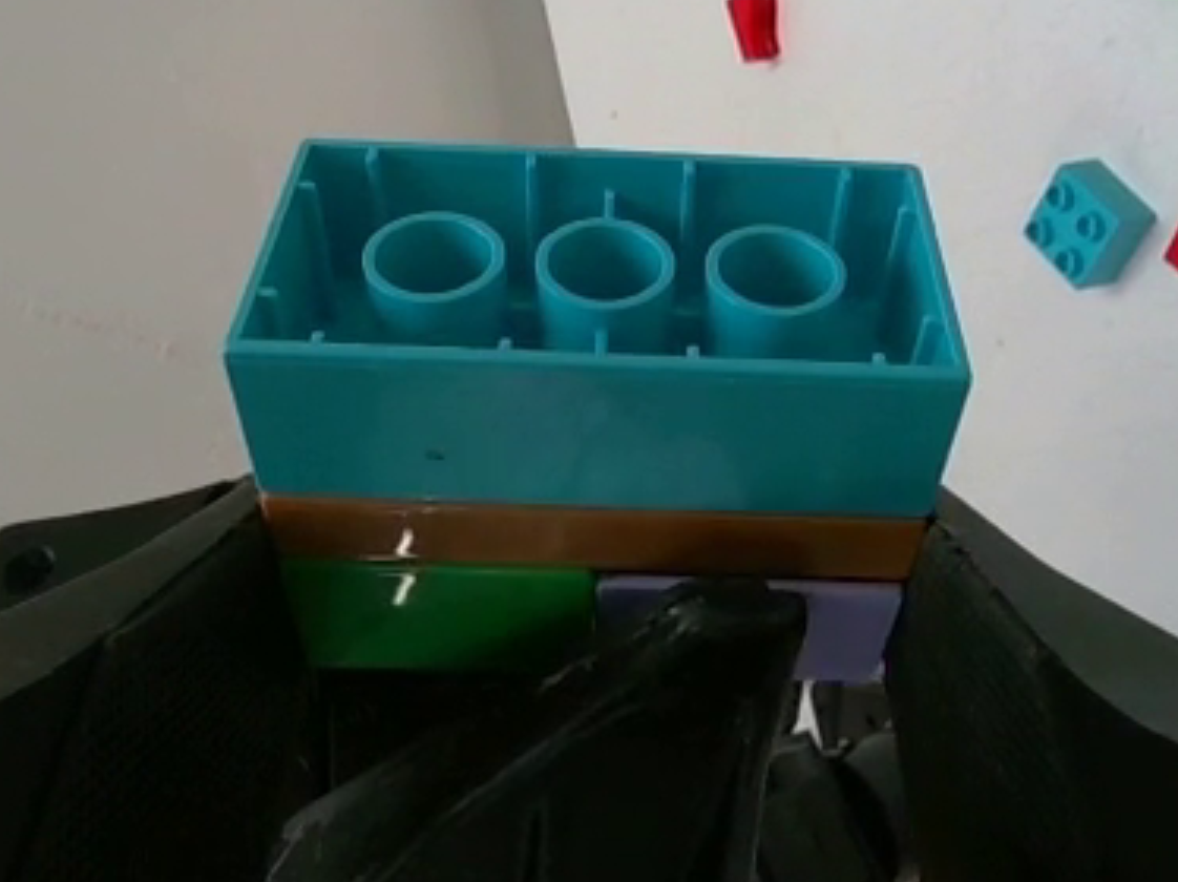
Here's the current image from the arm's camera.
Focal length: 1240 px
[request] relative to the teal-blue brick near column 1088, row 225, is the purple brick near column 852, row 615 down or up in the photo
[reply] down
[request] Does the teal-blue brick near column 1088, row 225 exceed the width that fits between gripper fingers opened to 7.7 cm?
[reply] no
[request] If the robot picked up the teal-blue brick near column 1088, row 225, would it need to carry it left or right to reach the purple brick near column 852, row 615?
[reply] left
[request] Relative to the teal-blue brick near column 1088, row 225, is the purple brick near column 852, row 615 closer to or farther from the camera?
[reply] closer
